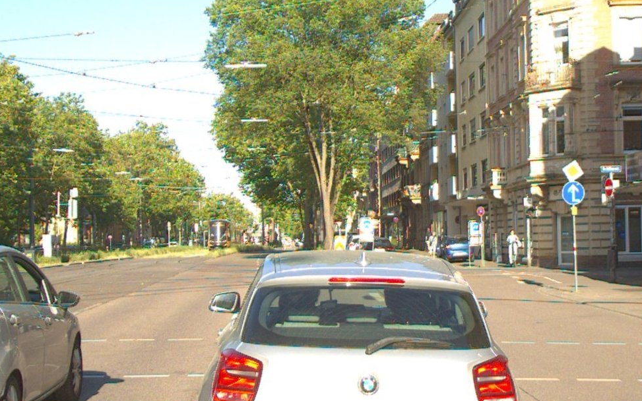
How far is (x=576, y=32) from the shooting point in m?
48.2

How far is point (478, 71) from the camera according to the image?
65.6m

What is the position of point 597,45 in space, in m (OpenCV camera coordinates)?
(12.44, -6.64, 47.93)

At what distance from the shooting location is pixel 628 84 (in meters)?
47.5

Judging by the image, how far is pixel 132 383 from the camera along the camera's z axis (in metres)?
10.9

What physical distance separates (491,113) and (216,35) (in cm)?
1708

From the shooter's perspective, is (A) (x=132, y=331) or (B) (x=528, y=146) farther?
(B) (x=528, y=146)

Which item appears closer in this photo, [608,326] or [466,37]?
[608,326]

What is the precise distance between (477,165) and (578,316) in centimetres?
4649

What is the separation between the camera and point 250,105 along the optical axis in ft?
201

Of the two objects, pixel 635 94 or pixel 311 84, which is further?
pixel 311 84

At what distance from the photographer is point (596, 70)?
48.0m

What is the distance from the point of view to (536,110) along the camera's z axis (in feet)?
160

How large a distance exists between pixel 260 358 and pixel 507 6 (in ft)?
176

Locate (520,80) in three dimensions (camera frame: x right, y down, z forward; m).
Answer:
(9.85, -5.65, 52.45)

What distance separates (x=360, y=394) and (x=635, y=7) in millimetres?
45973

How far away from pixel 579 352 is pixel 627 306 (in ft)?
31.1

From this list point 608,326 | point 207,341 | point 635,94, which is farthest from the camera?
point 635,94

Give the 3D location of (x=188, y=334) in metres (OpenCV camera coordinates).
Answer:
(-2.02, 1.95, 16.28)

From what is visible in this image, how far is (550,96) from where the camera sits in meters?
48.1

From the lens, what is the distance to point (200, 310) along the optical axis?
69.8ft

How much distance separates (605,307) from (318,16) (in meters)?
41.5

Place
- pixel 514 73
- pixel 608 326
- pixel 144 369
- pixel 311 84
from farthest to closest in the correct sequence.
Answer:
pixel 311 84 → pixel 514 73 → pixel 608 326 → pixel 144 369
